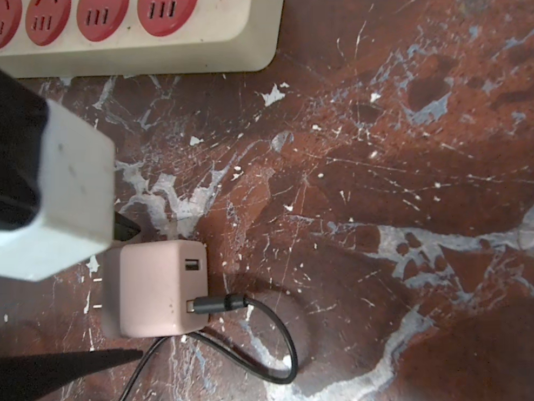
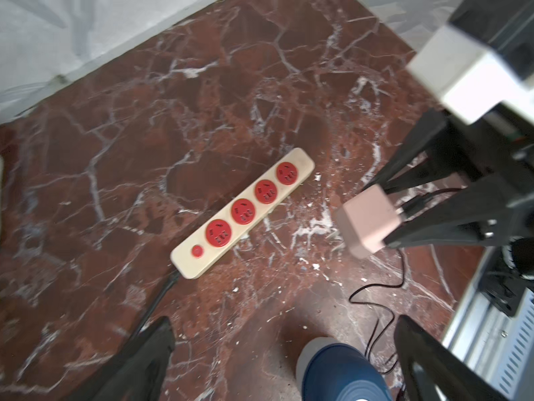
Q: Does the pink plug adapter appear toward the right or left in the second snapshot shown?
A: right
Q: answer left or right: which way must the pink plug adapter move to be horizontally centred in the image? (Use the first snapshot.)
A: right
